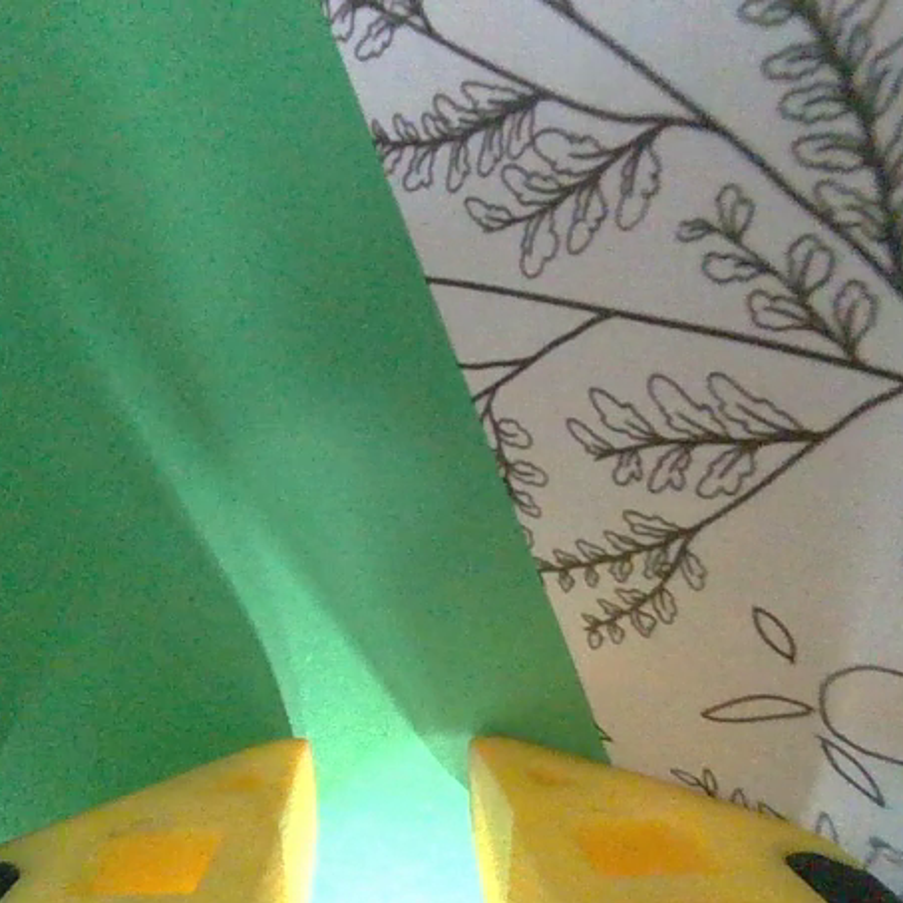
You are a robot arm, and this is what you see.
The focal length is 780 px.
### Is the horizontal gap from the paper at pixel 713,229 to the right edge bigger than half the image width?
no

### If the paper at pixel 713,229 must leave the photo by the nearest side, which way does it travel, right or left?
right

